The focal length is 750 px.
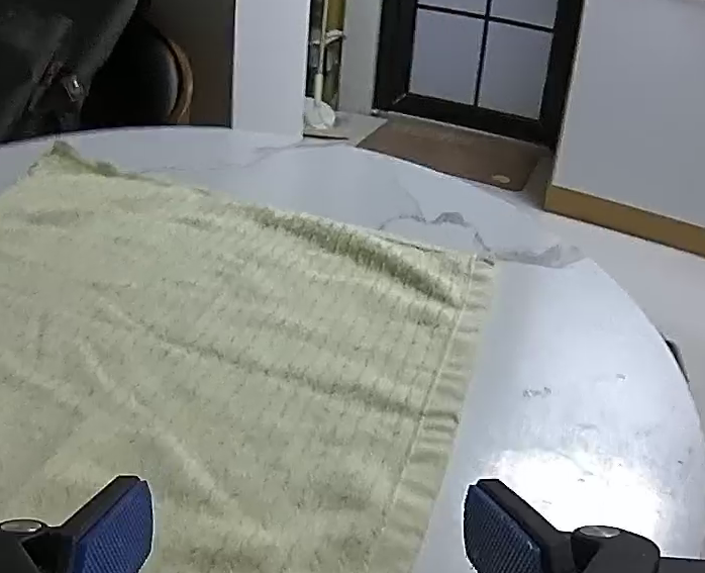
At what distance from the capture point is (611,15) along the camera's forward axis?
71.71 inches

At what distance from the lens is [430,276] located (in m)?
0.41

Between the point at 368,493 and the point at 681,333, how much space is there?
1629mm

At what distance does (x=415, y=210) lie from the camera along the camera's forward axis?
1.641 feet

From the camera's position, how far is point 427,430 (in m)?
0.31

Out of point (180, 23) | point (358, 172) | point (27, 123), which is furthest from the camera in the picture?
point (180, 23)

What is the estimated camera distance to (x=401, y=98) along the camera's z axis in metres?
2.74

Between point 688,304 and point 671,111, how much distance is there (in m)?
0.53

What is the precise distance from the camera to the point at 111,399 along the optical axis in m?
0.30

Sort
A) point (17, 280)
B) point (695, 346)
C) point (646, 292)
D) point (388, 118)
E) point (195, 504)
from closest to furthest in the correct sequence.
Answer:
point (195, 504), point (17, 280), point (695, 346), point (646, 292), point (388, 118)

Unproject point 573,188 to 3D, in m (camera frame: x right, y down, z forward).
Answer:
(0.641, -0.287, 2.106)

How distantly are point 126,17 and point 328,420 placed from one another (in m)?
0.70

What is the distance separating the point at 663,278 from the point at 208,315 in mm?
1803

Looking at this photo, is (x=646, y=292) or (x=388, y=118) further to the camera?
(x=388, y=118)

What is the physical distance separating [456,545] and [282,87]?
0.96 metres

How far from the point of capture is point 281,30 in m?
1.06

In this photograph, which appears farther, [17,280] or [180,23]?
[180,23]

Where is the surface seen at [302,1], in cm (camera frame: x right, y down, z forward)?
(-7.3, -43.9, 109.7)

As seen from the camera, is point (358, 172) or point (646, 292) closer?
point (358, 172)

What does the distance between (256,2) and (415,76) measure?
182.0 centimetres

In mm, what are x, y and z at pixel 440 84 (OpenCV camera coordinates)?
(327, -740, 2673)

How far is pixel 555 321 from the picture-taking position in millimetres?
400

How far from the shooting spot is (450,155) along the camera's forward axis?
250.8 centimetres
